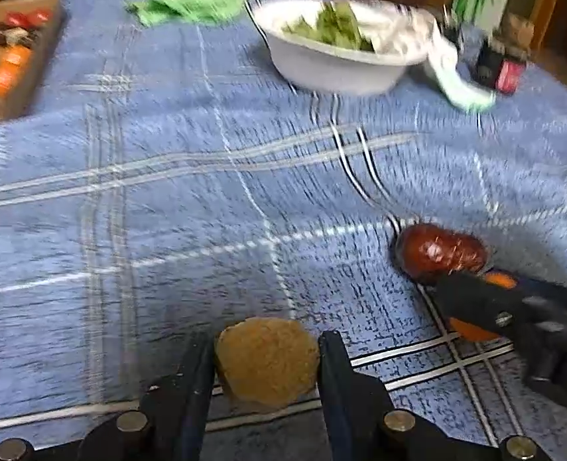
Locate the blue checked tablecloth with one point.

168,201

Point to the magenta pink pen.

Not in this picture

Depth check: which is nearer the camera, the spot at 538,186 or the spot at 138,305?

spot at 138,305

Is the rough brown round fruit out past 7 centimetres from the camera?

Yes

